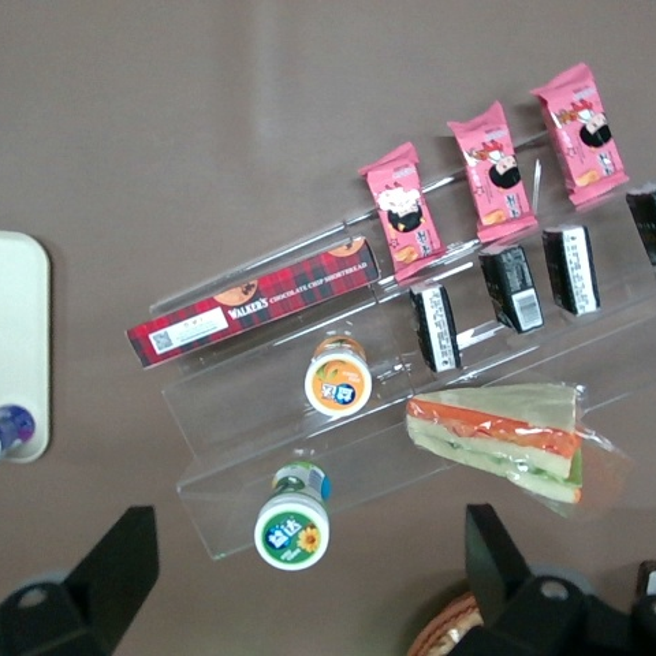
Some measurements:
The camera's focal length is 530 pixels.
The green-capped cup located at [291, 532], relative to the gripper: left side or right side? Left
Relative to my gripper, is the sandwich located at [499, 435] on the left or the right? Right
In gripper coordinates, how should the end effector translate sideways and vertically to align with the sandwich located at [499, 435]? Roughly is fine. 12 cm to the right, then 5 cm down
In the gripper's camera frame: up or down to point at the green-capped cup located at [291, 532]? Down
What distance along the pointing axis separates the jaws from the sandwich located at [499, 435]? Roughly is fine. 23 cm
